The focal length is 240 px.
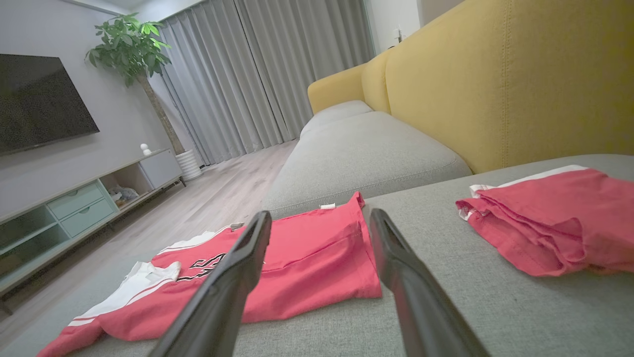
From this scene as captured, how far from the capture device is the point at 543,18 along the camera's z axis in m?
0.390

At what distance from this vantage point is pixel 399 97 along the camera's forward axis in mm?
1213

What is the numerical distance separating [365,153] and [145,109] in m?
3.471

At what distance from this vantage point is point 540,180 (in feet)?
0.884

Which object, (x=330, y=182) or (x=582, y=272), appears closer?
(x=582, y=272)

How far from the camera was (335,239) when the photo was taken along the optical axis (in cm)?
27.2

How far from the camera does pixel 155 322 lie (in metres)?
0.277

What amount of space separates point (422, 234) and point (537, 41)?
0.425m

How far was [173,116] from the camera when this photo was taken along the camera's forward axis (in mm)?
3637

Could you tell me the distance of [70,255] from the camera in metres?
1.951

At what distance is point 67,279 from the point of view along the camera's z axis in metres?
1.511

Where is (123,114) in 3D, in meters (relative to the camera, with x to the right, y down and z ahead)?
(-2.223, -0.966, 2.739)

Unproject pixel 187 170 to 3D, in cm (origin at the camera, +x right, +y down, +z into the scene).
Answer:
(-171.3, -37.3, 321.9)

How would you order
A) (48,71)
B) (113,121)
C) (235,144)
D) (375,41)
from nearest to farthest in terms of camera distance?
(48,71) → (113,121) → (375,41) → (235,144)

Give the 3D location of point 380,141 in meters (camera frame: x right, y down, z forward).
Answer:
(0.202, -0.181, 0.778)

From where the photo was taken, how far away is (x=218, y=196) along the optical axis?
86.66 inches

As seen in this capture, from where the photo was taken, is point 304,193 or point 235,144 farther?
point 235,144

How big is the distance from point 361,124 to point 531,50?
73.9cm

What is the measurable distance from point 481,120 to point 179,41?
4.165 metres

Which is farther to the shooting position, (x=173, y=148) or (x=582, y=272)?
(x=173, y=148)

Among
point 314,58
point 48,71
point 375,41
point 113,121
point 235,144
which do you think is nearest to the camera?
point 48,71

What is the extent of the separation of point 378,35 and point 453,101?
2.692 m

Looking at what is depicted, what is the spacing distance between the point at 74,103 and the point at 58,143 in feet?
1.364
